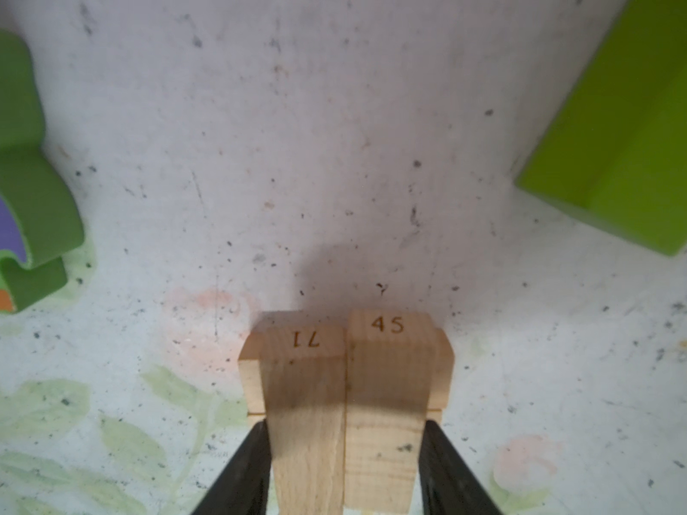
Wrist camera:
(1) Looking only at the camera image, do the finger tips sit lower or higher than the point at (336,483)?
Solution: higher
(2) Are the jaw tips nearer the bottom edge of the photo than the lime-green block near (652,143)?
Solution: yes
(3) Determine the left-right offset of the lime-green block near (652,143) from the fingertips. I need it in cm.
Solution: right 6.3
